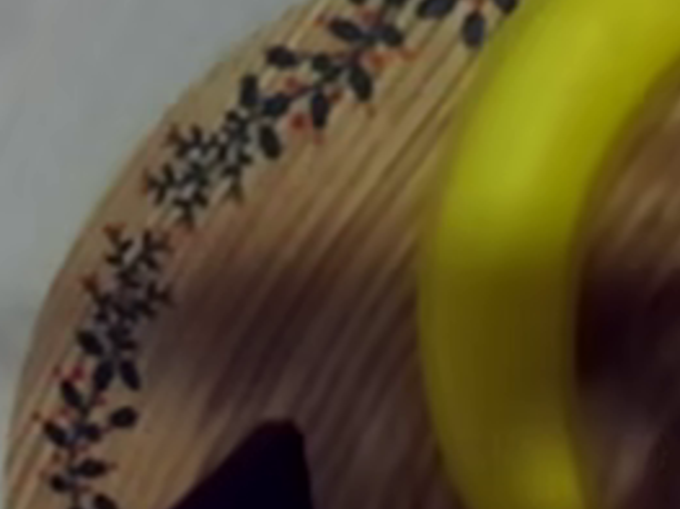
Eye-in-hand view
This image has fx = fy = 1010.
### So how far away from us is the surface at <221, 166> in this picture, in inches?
9.4 in

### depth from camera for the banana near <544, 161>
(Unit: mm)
192 mm

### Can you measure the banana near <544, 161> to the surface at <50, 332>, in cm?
13.4 cm

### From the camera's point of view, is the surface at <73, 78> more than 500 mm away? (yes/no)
No

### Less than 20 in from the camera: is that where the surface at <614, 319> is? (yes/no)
Yes

